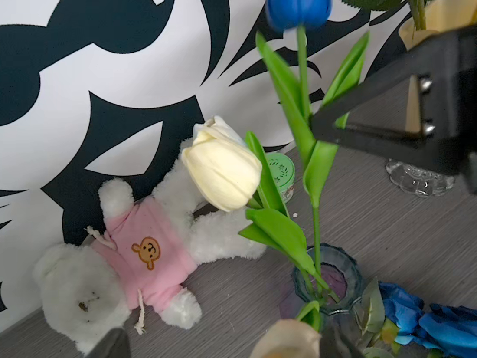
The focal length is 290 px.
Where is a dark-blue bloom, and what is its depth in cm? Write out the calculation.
Location: (402, 306)
Edges: (385, 315), (422, 307)
Size in the image = √((422 - 385)² + (315 - 307)²) = 38 px
Real size ≈ 3.8 cm
Distance from the camera = focal length · real size / size in the image = 290 · 3.8 / 38 = 29.0 cm
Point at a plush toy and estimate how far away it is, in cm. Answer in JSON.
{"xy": [122, 273], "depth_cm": 37.9}
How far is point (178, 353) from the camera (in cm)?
38.2
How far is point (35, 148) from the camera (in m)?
0.339
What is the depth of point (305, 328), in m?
0.103
